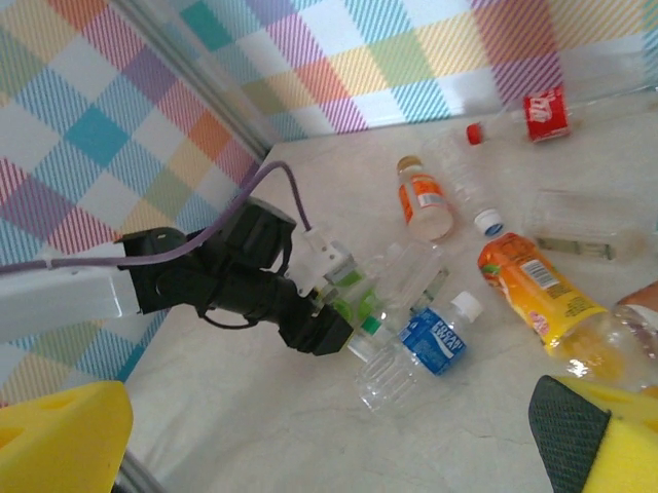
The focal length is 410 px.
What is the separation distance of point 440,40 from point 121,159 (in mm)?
629

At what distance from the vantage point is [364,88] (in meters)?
0.73

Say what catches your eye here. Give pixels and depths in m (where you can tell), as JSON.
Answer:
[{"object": "clear crushed bottle", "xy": [581, 220]}, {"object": "blue-label bottle", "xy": [437, 333], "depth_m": 0.414}]

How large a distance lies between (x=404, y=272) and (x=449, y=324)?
0.278ft

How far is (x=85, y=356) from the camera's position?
78.6 cm

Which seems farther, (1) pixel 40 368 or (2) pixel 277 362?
(1) pixel 40 368

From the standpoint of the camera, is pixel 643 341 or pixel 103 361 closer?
pixel 643 341

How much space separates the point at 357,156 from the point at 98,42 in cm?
53.6

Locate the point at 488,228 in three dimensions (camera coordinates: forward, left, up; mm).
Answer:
(495, -203, 24)

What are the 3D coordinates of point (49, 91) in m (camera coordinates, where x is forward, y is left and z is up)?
(0.707, 0.485, 0.276)

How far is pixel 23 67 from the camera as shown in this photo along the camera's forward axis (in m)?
0.68

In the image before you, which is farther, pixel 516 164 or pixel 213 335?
pixel 213 335

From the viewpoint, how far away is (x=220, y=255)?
1.300ft

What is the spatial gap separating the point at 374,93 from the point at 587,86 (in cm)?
32.9

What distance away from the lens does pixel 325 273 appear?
47.9 cm

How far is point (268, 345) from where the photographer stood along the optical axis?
2.045 feet

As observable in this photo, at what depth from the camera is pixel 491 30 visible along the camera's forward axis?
539 mm

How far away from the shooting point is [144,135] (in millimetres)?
835
